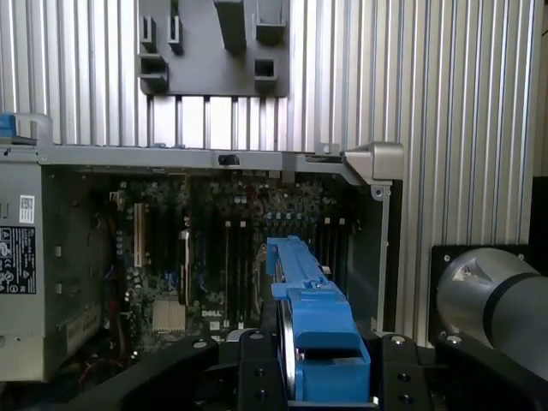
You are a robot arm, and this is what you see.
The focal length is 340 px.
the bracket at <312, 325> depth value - 11.0 cm.
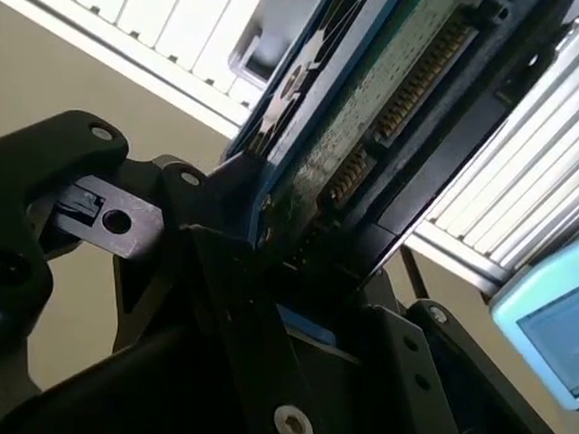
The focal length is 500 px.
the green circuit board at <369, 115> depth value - 10.8 cm.
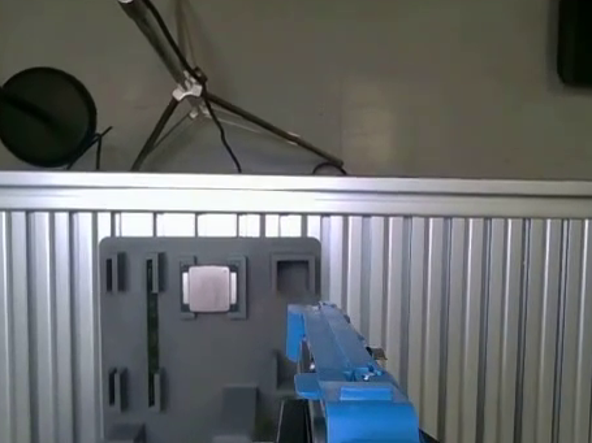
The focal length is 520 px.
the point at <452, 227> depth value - 51.2 cm.
